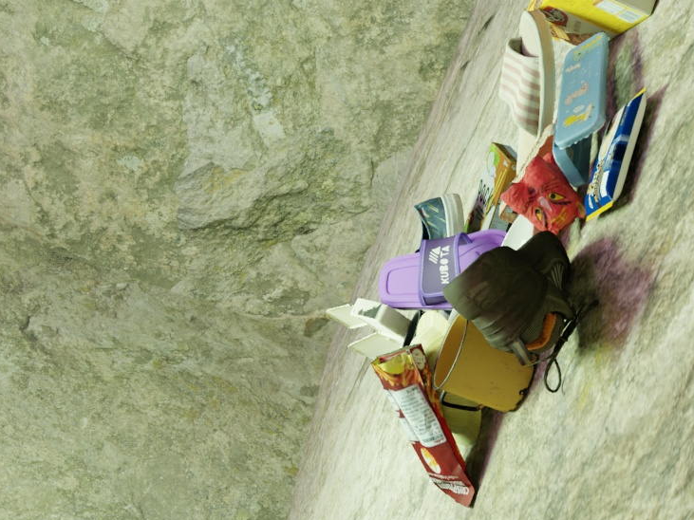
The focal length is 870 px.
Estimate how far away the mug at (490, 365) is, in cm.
102.7
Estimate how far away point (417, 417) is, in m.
1.068
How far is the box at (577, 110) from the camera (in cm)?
104.2
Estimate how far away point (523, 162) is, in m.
1.135
